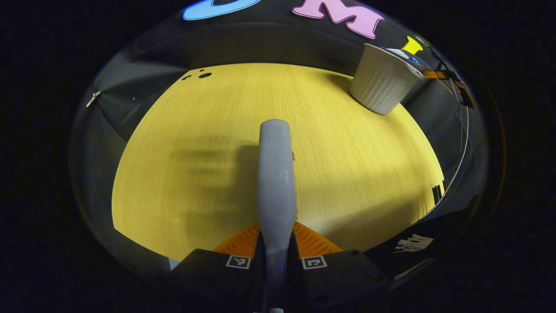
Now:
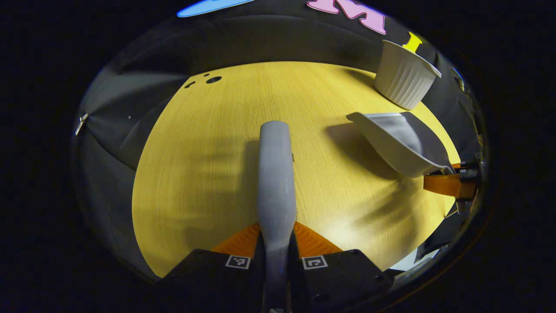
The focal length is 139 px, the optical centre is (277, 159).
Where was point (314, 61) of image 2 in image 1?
[298, 64]
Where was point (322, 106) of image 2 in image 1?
[278, 100]
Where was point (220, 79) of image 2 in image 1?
[211, 75]
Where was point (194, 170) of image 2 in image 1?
[167, 139]
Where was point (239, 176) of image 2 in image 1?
[192, 144]
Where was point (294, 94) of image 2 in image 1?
[259, 91]
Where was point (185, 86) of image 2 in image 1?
[182, 78]
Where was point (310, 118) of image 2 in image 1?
[261, 108]
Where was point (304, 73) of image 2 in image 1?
[280, 74]
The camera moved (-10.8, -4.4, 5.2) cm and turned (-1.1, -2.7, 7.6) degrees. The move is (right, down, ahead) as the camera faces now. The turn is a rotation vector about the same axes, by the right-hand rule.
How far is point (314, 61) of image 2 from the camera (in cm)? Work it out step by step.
Match in image 1: (298, 64)
Lens distortion: too large to triangulate
Depth by eye ~ 45.0 cm
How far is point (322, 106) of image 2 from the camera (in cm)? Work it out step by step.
Match in image 1: (278, 100)
Lens distortion: too large to triangulate
Depth by eye ~ 27.9 cm
